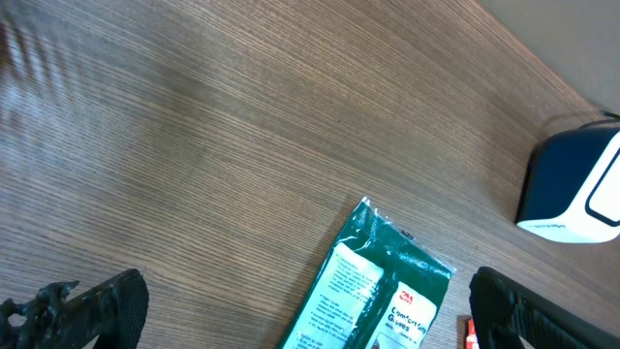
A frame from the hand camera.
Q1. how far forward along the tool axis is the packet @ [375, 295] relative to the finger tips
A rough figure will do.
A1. 13 centimetres

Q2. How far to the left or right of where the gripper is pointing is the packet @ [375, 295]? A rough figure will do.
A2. 6 centimetres right

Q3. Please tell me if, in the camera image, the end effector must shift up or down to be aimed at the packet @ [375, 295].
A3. down

